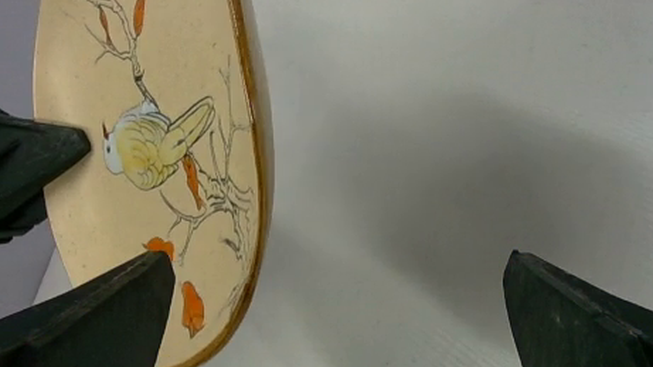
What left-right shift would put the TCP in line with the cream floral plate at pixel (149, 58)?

left by 71 millimetres

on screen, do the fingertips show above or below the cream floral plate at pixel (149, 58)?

below

